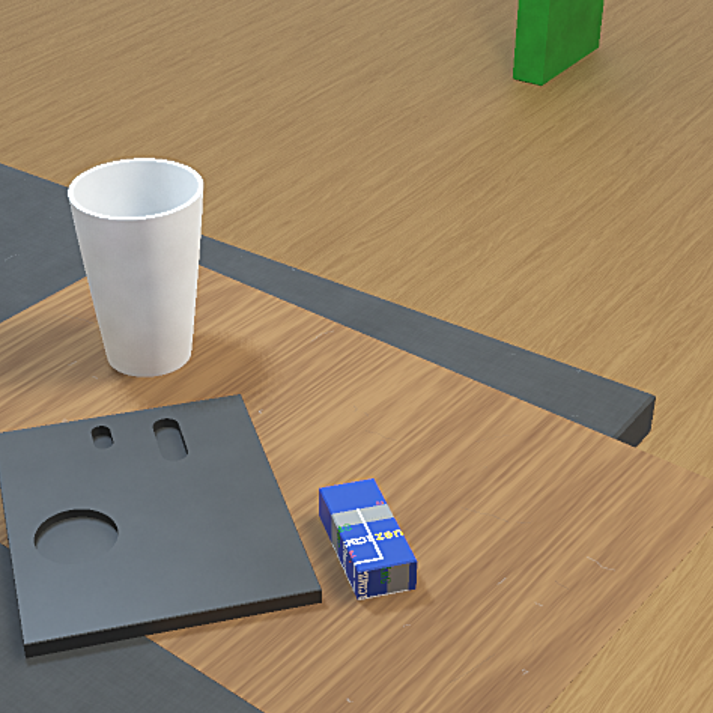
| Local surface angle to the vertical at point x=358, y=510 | 90 deg |
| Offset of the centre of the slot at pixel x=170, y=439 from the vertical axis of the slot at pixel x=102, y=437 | 39 mm |
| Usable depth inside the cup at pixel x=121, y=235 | 113 mm |
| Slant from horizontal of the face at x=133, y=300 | 83 deg |
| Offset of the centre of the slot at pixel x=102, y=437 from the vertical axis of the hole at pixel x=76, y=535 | 86 mm |
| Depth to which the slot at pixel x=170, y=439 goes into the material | 6 mm |
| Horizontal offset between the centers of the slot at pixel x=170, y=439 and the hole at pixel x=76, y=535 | 94 mm |
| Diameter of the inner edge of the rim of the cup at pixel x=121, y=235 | 74 mm |
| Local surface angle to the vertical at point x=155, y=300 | 7 deg |
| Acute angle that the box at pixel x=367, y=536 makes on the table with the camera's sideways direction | 72 deg |
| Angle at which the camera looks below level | 33 deg |
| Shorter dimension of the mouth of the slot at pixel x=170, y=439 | 15 mm |
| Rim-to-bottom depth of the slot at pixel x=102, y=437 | 7 mm |
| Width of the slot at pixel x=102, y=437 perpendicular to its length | 11 mm |
